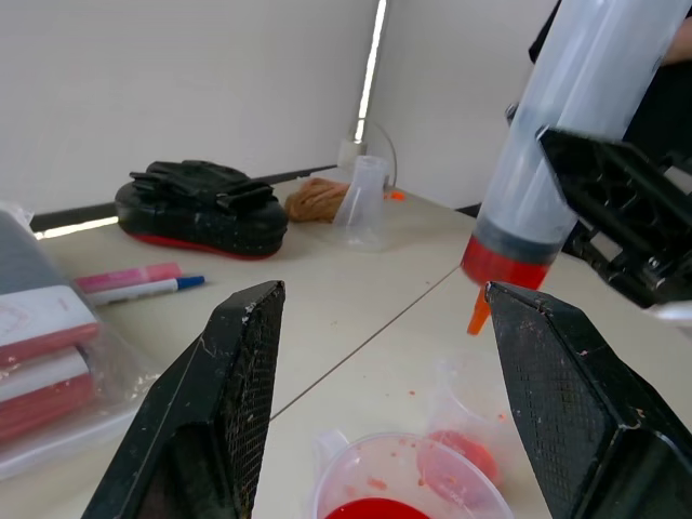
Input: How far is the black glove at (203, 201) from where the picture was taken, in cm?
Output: 51.6 centimetres
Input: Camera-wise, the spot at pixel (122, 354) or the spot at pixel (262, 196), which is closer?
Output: The spot at pixel (122, 354)
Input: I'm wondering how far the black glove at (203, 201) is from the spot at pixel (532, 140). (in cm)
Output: 42.9 centimetres
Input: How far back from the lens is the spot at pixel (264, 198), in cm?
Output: 57.3 centimetres
